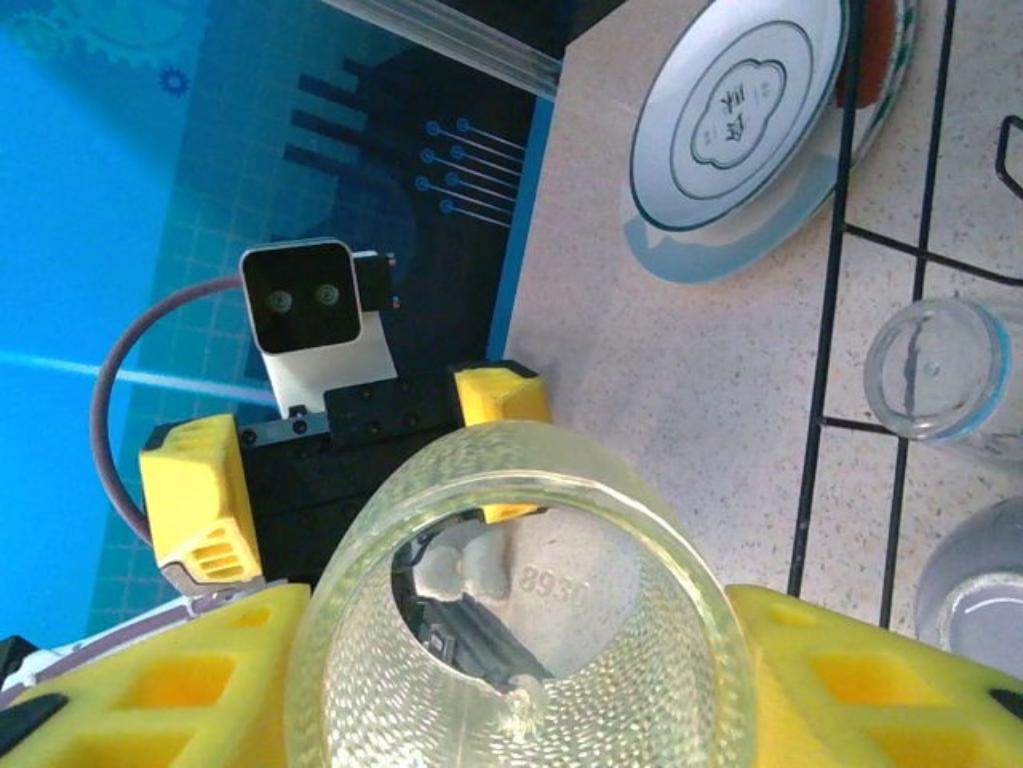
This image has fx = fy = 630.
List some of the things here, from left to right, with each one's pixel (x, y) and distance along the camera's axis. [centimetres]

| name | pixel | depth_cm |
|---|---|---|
| white plate | [747, 82] | 46.1 |
| white plate | [750, 232] | 44.2 |

